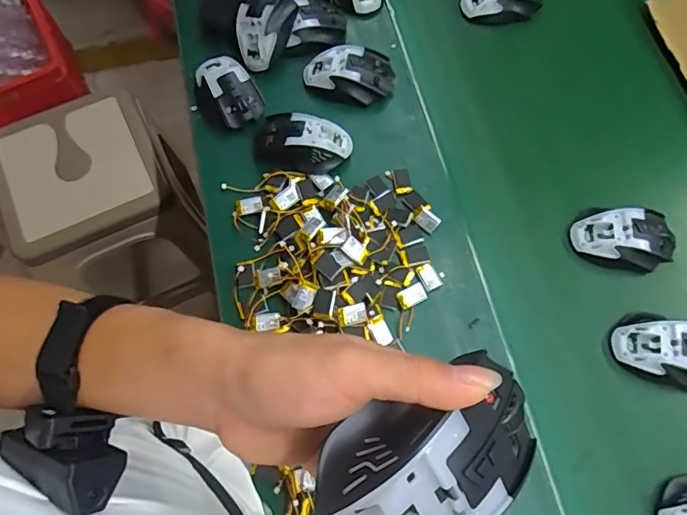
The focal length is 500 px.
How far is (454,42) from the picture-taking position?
713 millimetres

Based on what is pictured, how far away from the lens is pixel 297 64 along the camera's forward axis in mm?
685

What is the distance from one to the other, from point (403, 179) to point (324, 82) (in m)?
0.167

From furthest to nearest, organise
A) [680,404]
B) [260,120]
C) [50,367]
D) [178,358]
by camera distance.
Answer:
[260,120] → [680,404] → [50,367] → [178,358]

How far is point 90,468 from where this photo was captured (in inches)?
10.17

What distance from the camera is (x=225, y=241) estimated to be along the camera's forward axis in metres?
0.603

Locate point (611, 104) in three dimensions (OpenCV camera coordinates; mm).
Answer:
(361, -207, 673)

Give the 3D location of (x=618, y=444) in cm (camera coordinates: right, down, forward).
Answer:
(28.9, 19.6, 52.3)

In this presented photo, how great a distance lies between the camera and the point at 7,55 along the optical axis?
1.211 metres

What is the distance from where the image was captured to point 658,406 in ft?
1.766

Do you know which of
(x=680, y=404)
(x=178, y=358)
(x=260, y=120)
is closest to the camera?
(x=178, y=358)

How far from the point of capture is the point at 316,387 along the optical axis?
201 millimetres

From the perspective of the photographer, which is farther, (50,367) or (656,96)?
(656,96)

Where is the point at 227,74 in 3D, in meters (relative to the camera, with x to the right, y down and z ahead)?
(-0.151, -0.237, 0.649)

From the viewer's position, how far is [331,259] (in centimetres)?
53.8

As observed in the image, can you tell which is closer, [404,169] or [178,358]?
[178,358]

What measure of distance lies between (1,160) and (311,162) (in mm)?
735

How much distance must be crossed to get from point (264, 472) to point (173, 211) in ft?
1.960

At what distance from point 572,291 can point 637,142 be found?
232mm

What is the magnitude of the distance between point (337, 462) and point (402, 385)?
0.143ft

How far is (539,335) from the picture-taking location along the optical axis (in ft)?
1.864

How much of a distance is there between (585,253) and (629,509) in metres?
0.274

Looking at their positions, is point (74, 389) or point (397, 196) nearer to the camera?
point (74, 389)
